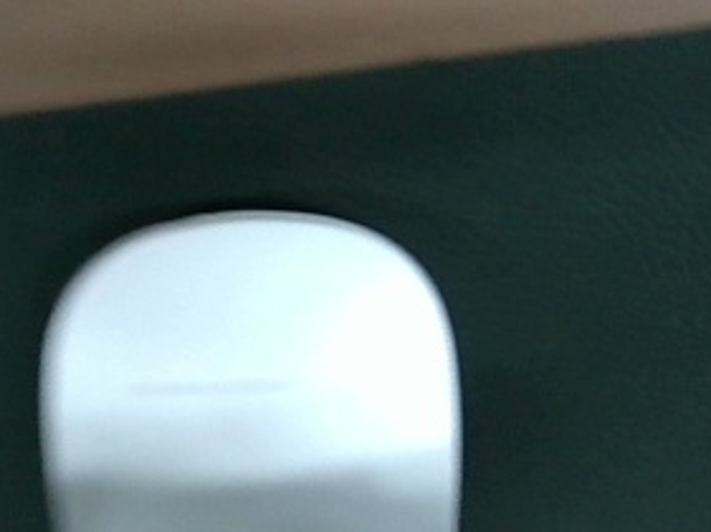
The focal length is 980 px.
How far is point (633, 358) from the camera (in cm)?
16.2
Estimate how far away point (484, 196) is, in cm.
14.6
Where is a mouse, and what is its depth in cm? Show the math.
Position in the image: (249, 475)
Endpoints: (44, 483), (459, 483)
Size in the image = 459 − 44 = 415 px
True size ≈ 6.4 cm
Depth = focal length × true size / size in the image = 980 × 6.4 / 415 = 15.1 cm
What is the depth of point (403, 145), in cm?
14.1
